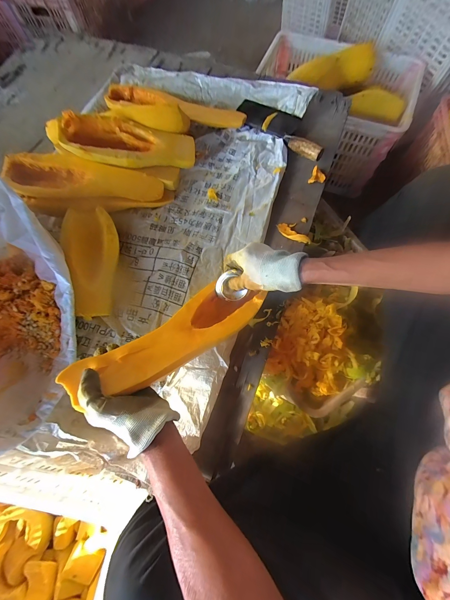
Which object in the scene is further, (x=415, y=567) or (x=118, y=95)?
(x=118, y=95)

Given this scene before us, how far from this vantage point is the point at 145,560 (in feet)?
0.80

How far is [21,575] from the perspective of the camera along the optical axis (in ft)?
1.85

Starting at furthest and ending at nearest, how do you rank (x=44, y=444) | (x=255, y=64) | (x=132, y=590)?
(x=255, y=64), (x=44, y=444), (x=132, y=590)

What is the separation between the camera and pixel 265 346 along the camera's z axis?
0.45 metres

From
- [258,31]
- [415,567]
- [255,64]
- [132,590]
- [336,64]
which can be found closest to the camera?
[415,567]

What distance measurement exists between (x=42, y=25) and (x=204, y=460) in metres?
1.47

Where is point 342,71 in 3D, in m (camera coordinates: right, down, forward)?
(0.351, -0.682, 0.708)

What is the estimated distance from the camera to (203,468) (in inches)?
15.84

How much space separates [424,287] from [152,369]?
0.38m

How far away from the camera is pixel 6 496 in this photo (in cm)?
44.0

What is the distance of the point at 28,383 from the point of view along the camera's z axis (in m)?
0.41

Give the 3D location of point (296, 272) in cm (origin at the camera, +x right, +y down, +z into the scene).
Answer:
(10.6, -4.1, 35.0)

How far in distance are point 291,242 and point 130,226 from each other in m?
0.35

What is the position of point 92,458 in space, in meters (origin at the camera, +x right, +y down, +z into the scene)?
(-0.216, 0.258, 0.385)

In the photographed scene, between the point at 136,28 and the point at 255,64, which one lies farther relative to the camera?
the point at 255,64

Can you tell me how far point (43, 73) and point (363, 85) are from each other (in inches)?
36.61

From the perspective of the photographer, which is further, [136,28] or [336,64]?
[136,28]

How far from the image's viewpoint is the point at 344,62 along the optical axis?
0.68 meters

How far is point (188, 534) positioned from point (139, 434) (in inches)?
4.23

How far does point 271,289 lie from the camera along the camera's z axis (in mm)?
372

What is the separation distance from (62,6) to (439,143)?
1280 mm

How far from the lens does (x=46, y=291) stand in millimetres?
433
